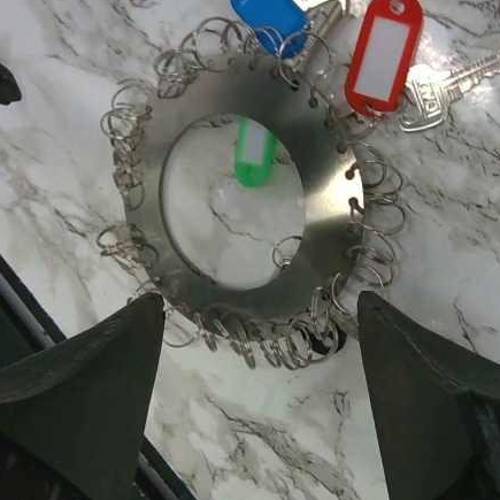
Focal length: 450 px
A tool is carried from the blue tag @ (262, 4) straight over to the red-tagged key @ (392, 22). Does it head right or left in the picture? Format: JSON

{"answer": "right"}

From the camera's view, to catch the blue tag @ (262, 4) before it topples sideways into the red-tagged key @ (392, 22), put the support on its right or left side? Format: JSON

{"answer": "right"}

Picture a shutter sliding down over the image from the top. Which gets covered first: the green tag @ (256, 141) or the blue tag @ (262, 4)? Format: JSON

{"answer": "the blue tag"}

